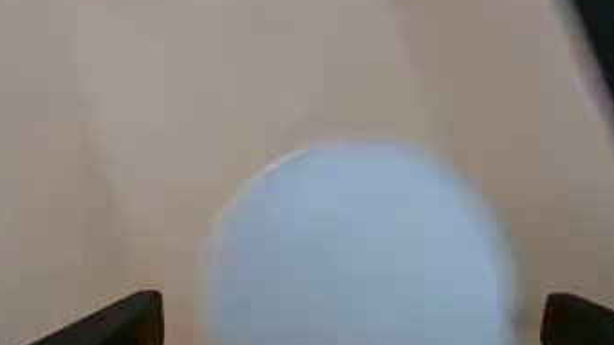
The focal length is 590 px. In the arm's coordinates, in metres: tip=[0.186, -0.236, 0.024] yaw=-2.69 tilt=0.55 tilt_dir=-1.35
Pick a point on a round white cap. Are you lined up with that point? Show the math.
Round white cap: pixel (360, 297)
Where the gripper would land: (366, 321)
Offset right in the image ≈ -0.006 m
Offset up in the image ≈ 0.003 m
Image right, in the arm's axes = (cos(yaw), sin(yaw)) = (cos(-2.69), sin(-2.69)) = (-0.900, -0.436)
Image up, in the arm's axes = (-sin(yaw), cos(yaw)) = (0.436, -0.900)
Move = offset right × image right + offset up × image up = -0.006 × (-0.900, -0.436) + 0.003 × (0.436, -0.900) = (0.007, 0.000) m
New position = tip + move = (0.186, -0.236) + (0.007, 0.000) = (0.193, -0.236) m
Distance to move = √(0.007² + 0.000²) = 0.007 m
Lined up (within 0.02 m)? 0.007 < 0.02, so yes
